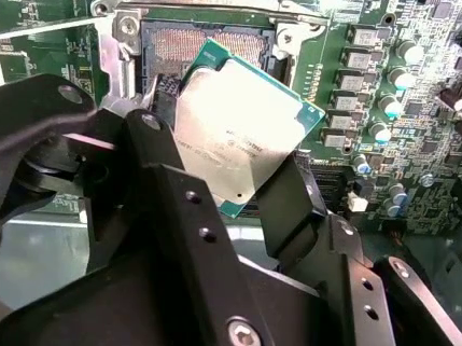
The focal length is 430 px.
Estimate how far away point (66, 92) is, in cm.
10.6
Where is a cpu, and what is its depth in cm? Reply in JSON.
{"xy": [248, 126], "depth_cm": 14.6}
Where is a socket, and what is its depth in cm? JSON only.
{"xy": [175, 45], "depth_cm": 19.4}
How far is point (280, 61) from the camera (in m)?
0.200
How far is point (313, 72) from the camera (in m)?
0.204
